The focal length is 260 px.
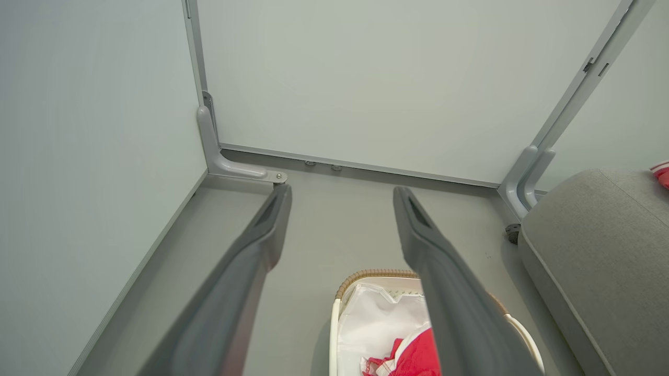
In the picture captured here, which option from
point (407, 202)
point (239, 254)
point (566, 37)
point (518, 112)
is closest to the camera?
point (239, 254)

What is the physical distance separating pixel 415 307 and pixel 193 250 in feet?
1.630

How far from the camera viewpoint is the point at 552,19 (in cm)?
56.4

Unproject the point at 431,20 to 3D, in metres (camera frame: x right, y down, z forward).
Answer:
(0.224, -0.362, 0.574)

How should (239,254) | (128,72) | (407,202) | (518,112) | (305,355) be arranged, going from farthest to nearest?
(518,112) > (305,355) > (128,72) > (407,202) > (239,254)

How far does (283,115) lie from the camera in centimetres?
72.2

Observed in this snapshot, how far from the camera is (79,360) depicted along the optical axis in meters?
0.331

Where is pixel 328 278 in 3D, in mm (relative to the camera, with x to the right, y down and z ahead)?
(-13, 230, 582)

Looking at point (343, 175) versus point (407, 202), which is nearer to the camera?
point (407, 202)

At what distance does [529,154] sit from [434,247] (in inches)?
35.43

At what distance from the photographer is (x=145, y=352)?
1.374 feet

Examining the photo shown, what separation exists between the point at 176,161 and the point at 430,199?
0.741m

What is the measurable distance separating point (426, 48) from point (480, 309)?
0.679 m

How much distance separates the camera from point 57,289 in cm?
28.9

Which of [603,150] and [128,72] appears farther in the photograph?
[603,150]

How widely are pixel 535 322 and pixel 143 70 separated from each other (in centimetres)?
93.7

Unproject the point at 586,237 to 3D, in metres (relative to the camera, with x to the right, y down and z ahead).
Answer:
(0.492, 0.115, 0.474)

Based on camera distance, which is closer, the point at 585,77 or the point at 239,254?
the point at 239,254

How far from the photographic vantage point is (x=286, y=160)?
0.903m

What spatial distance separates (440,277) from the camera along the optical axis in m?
0.070

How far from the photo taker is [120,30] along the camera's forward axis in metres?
0.330

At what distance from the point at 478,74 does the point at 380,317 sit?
622mm

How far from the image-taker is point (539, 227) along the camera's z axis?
0.586 meters
